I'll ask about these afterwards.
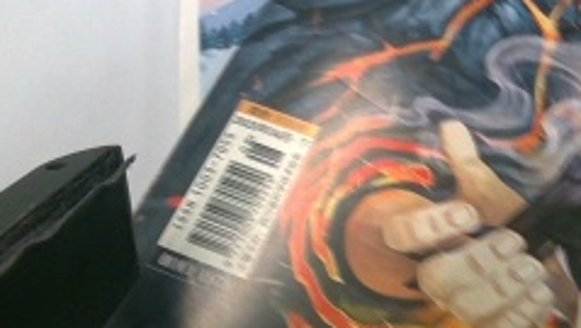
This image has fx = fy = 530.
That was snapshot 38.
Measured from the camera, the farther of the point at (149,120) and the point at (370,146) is the point at (149,120).
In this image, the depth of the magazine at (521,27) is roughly fourteen centimetres.
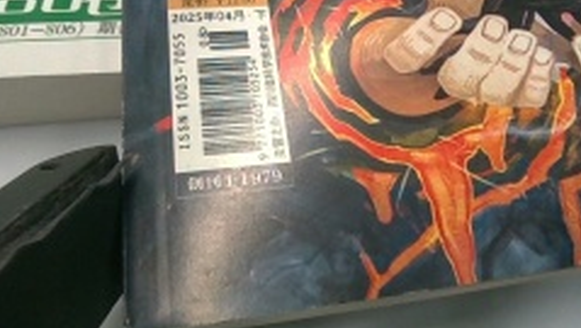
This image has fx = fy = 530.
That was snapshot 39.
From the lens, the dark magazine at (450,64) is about nine centimetres away.
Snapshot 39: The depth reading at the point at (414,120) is nine centimetres.
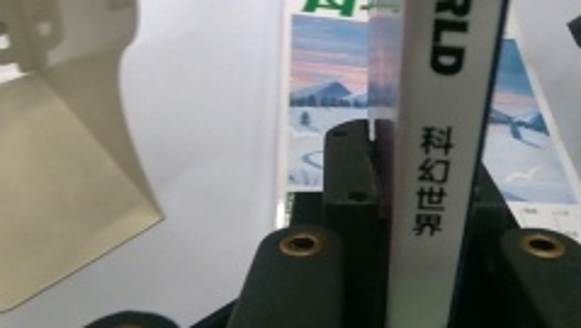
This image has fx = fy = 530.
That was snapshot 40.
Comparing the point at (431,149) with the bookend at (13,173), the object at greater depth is the bookend at (13,173).
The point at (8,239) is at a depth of twenty-seven centimetres.
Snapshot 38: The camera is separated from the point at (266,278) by eleven centimetres.
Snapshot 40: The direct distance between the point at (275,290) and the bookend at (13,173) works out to twenty-seven centimetres.
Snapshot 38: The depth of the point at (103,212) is eight centimetres.
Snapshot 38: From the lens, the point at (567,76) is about thirteen centimetres away.
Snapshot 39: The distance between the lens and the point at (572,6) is ten centimetres.
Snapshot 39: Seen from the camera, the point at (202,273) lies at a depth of eight centimetres.
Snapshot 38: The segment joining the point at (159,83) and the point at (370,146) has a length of seven centimetres.
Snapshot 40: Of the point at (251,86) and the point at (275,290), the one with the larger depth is the point at (251,86).
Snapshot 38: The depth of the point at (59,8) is eighteen centimetres.
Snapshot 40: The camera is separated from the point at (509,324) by seven centimetres.
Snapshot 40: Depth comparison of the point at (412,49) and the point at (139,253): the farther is the point at (139,253).
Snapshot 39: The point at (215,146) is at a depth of nine centimetres.
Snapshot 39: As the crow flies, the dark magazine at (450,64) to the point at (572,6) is three centimetres.
